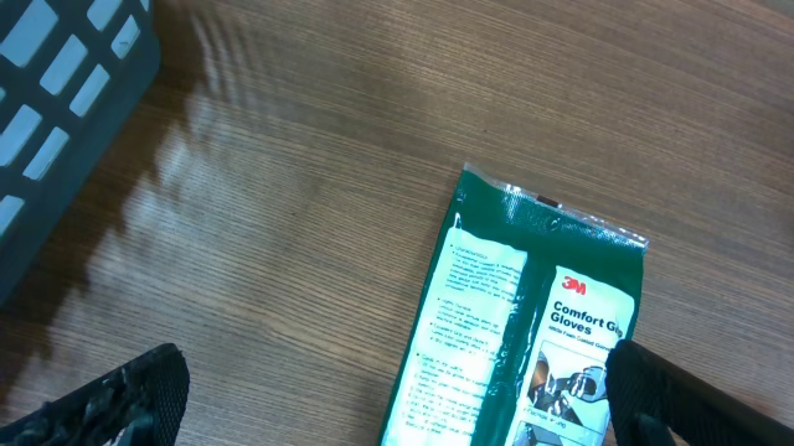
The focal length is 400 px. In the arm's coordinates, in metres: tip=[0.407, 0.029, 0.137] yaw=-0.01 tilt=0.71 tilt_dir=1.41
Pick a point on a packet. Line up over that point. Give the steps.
Packet: pixel (527, 311)
Going straight down, the gripper lands at: (364, 340)
Gap right in the picture ≈ 0.096 m
Gap up in the picture ≈ 0.017 m
Picture right, in the arm's axes = (cos(yaw), sin(yaw)) = (cos(-0.01), sin(-0.01)) = (1.000, -0.010)
Picture up, in the arm's axes = (-sin(yaw), cos(yaw)) = (0.010, 1.000)
Move = gap right * picture right + gap up * picture up = 0.096 * (1.000, -0.010) + 0.017 * (0.010, 1.000) = (0.096, 0.016) m
New position = tip + move = (0.407, 0.029) + (0.096, 0.016) = (0.503, 0.045) m
Length of the move = sqrt(0.096^2 + 0.016^2) = 0.097 m
Lined up to begin with (within 0.02 m)? 0.097 >= 0.02, so no
